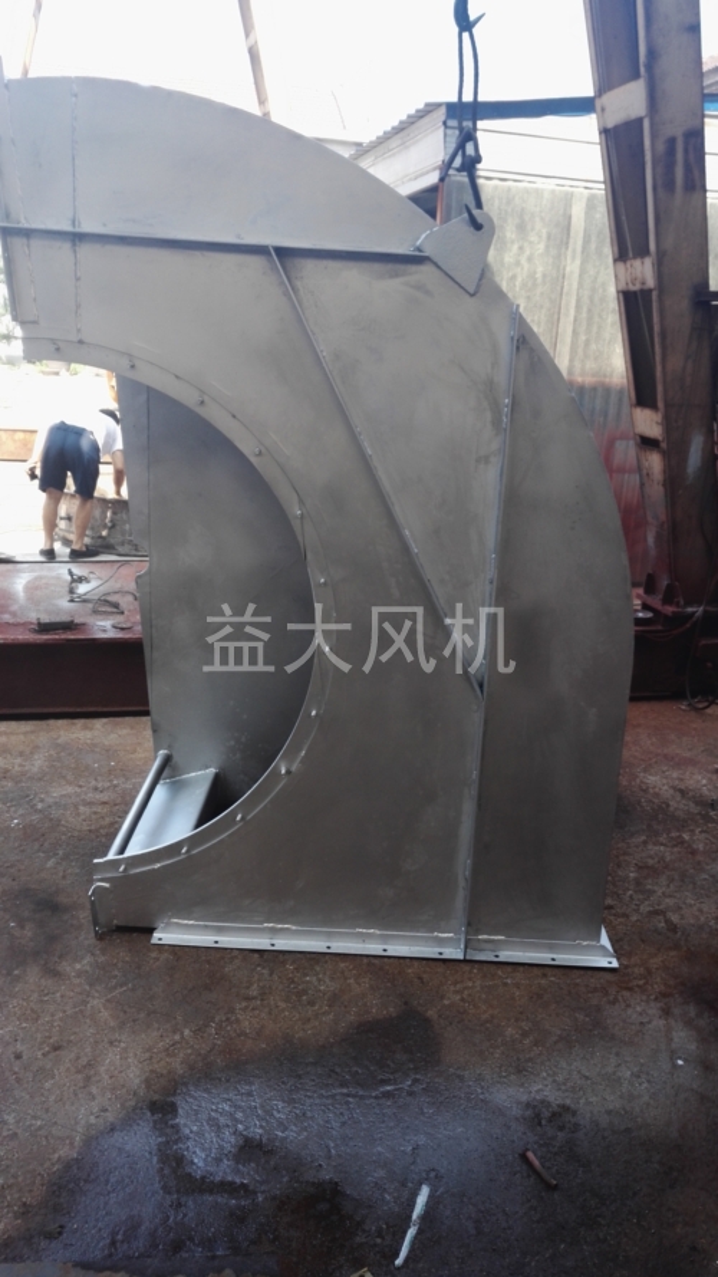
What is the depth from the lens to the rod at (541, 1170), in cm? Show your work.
Opposite edges: (524, 1150), (555, 1189)
Real size parallel to the image plane: about 9.9 cm
Size in the image = sqrt((555 - 524)^2 + (1189 - 1150)^2) = 50 px
Focal length: about 910 px
Distance = focal length * real size / size in the image = 910 * 9.9 / 50 = 180.2 cm
